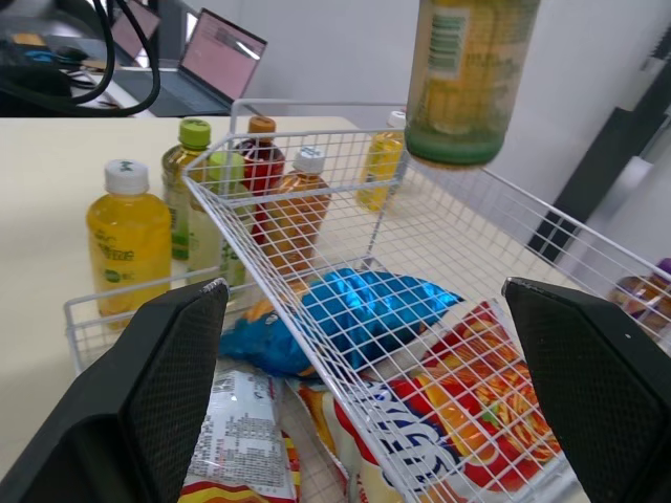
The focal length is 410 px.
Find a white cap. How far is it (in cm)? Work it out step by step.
Pixel: (127, 177)
Endpoints: (126, 159), (126, 194)
Size in the image = 194 - 159 = 35 px
True size ≈ 2.7 cm
Distance from the camera = focal length × true size / size in the image = 410 × 2.7 / 35 = 31.6 cm
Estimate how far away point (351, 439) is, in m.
0.268
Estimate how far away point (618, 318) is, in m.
0.072
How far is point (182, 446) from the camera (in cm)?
7.3
